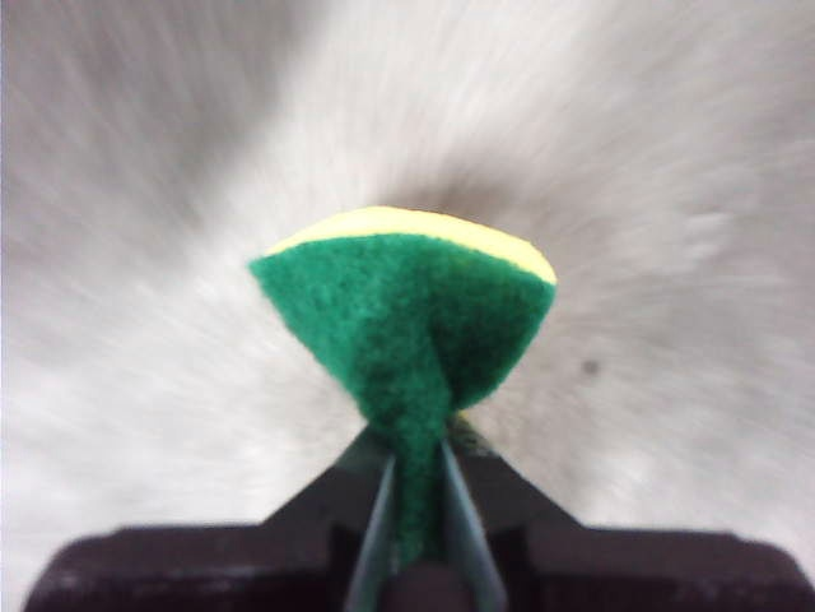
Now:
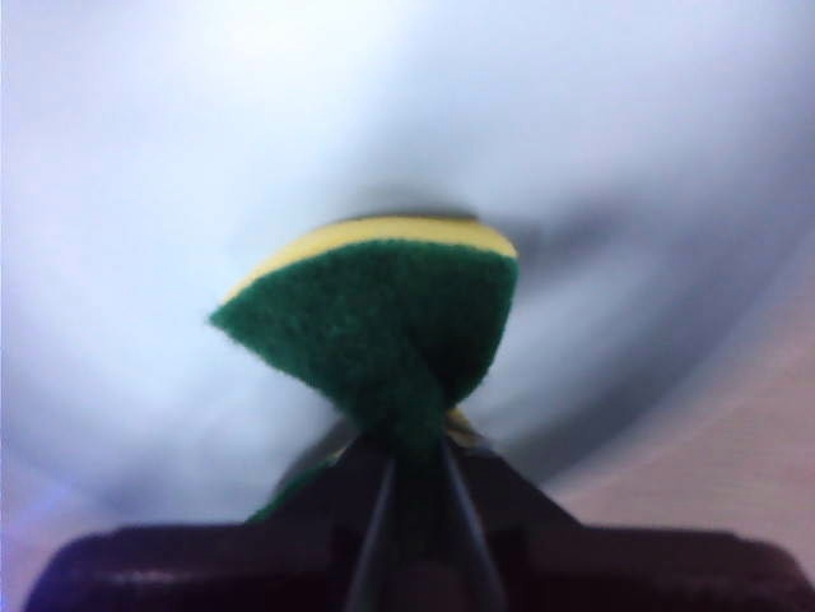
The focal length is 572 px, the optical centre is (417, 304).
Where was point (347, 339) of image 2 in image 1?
moved
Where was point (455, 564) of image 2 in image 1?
on the gripper
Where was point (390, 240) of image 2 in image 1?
moved
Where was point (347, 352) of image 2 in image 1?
moved
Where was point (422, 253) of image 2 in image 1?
moved
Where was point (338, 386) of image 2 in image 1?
moved
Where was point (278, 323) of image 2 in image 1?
moved
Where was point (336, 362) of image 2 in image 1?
moved
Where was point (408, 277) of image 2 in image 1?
moved
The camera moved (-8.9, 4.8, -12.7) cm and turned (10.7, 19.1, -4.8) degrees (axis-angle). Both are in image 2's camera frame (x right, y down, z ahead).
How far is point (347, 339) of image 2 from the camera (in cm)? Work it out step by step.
In image 1: it moved, so can't triangulate
Depth by eye: about 12.0 cm
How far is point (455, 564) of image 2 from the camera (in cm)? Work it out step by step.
In image 1: it moves with the camera, so can't triangulate
Depth by eye: about 9.5 cm
